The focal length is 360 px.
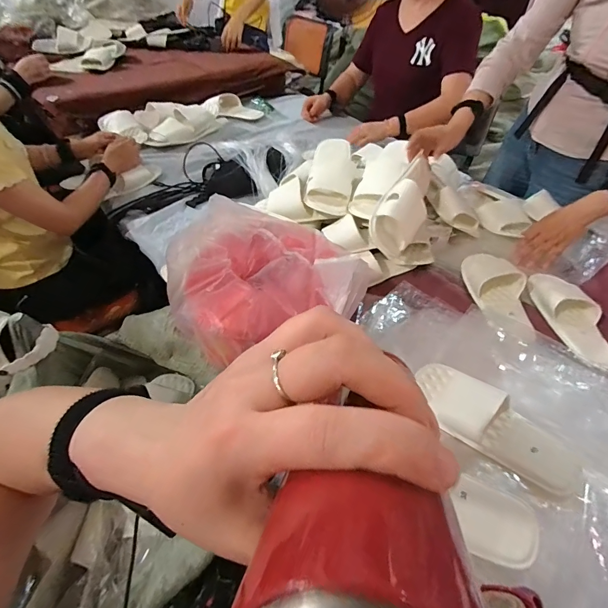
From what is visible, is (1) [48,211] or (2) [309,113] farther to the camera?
(2) [309,113]

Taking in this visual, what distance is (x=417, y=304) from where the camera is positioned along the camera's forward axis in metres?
0.743

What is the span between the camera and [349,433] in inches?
4.17

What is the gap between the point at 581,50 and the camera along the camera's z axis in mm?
830

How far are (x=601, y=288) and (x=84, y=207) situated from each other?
1.250m

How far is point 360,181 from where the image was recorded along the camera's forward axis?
2.808ft

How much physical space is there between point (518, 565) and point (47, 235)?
1.137 meters

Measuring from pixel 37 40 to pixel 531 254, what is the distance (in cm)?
208.9

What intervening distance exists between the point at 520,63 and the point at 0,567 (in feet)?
3.940

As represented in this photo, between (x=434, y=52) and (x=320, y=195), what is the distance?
0.833 m

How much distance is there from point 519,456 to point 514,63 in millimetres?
881

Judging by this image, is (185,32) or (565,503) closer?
(565,503)

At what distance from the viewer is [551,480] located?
1.585 feet

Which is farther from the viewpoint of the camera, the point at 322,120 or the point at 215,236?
the point at 322,120

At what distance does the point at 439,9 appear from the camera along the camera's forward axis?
121.6 cm

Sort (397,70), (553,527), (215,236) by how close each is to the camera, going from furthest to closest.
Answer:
(397,70), (215,236), (553,527)

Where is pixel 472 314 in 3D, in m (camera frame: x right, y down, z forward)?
(0.312, 0.020, 0.674)

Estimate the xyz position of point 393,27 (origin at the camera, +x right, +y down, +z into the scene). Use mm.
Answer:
(329, -1020, 1340)

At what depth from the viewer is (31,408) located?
27.8 centimetres

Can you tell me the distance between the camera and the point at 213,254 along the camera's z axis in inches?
23.95

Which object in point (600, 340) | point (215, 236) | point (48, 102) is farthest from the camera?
point (48, 102)

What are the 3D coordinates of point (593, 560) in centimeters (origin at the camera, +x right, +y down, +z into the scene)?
(32.9, 29.3, 41.4)

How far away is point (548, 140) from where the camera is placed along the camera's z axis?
994 millimetres
